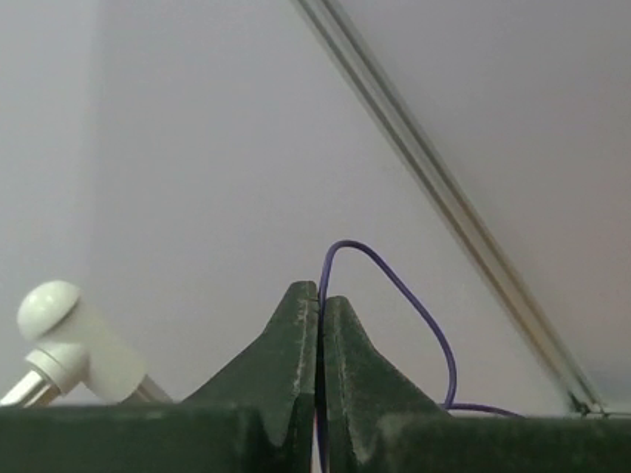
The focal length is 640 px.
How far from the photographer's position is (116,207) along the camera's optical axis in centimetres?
53.7

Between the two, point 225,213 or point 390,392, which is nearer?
point 390,392

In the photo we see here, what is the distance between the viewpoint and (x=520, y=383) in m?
0.808

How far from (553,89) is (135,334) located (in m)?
0.445

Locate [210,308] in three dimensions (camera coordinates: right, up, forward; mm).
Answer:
(-93, -64, 573)

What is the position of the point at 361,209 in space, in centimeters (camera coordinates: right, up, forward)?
(5.0, 3.0, 69.6)

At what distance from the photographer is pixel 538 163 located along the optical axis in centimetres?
67.1

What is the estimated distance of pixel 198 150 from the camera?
591 mm

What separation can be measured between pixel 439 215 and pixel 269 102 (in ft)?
0.833

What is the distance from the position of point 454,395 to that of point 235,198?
0.346 meters

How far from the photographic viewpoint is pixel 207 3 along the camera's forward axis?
2.038ft

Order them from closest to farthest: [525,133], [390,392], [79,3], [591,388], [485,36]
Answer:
[390,392]
[79,3]
[485,36]
[525,133]
[591,388]

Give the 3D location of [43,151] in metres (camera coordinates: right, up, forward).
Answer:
(-0.217, 0.068, 0.509)

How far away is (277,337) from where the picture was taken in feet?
0.365

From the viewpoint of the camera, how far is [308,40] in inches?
27.12

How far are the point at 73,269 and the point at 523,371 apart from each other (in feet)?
1.880

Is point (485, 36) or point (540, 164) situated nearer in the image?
point (485, 36)

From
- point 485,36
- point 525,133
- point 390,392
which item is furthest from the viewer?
point 525,133

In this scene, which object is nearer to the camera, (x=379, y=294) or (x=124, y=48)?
(x=124, y=48)

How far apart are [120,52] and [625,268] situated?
0.563m

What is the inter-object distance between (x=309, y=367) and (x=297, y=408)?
1.6cm

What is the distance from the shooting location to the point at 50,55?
0.524 meters

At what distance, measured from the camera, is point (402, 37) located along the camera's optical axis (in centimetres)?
67.0
